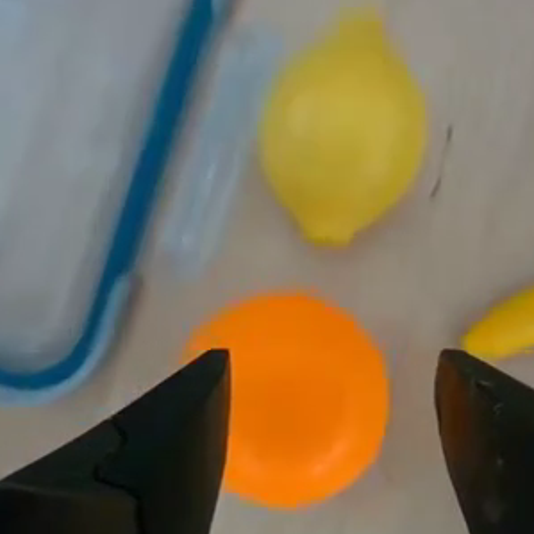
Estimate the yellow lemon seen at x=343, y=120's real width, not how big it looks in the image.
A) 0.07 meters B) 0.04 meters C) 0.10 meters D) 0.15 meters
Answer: B
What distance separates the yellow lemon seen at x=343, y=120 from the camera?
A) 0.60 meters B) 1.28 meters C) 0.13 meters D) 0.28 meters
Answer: C
